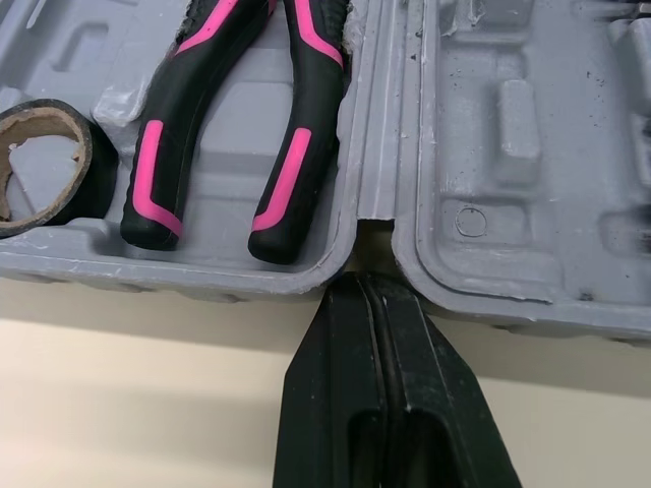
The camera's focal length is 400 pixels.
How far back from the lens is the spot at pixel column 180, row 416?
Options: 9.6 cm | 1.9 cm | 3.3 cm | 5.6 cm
9.6 cm
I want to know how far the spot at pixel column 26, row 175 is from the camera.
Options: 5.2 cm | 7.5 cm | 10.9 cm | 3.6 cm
10.9 cm
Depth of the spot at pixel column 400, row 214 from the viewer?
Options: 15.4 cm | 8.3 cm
8.3 cm
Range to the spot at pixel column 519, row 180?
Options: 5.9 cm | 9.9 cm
9.9 cm
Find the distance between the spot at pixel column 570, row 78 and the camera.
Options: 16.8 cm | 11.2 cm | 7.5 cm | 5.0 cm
11.2 cm
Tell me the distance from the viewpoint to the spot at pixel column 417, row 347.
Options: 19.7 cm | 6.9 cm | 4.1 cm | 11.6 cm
6.9 cm
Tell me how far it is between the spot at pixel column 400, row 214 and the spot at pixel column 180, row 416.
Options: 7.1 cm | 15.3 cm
7.1 cm
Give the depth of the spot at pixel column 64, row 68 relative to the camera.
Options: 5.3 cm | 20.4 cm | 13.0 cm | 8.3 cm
13.0 cm
